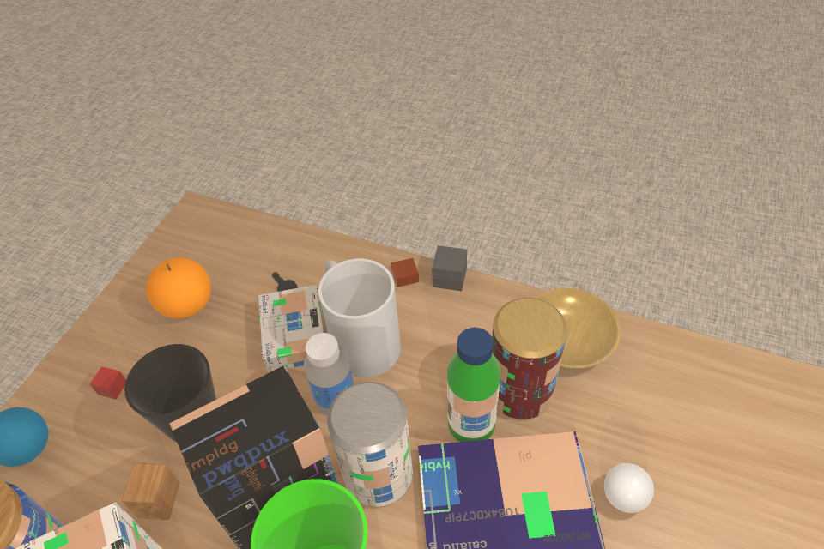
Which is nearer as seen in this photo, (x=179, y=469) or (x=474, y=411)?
(x=474, y=411)

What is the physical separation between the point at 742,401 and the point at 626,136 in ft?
4.79

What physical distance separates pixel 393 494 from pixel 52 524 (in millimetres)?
289

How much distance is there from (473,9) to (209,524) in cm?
224.8

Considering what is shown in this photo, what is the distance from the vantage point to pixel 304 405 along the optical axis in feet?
1.76

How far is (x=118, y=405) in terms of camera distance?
726mm

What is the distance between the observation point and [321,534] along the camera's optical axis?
23.89 inches

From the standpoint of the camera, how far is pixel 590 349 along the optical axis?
738 millimetres

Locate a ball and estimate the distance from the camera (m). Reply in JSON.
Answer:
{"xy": [628, 487], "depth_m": 0.604}

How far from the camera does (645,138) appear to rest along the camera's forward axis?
2.02 metres

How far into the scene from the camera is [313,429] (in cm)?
52.2

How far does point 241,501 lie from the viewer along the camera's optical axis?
0.53 m

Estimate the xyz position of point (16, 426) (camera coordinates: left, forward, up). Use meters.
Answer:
(0.374, 0.656, -0.144)

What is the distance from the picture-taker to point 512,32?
94.36 inches

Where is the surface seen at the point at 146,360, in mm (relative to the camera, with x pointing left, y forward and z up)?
(257, 669, -83)

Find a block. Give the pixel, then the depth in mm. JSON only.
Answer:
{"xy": [108, 383], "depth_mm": 718}

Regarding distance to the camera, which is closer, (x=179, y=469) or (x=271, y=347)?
(x=179, y=469)

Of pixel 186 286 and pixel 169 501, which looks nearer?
pixel 169 501

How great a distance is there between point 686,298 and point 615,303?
0.17m
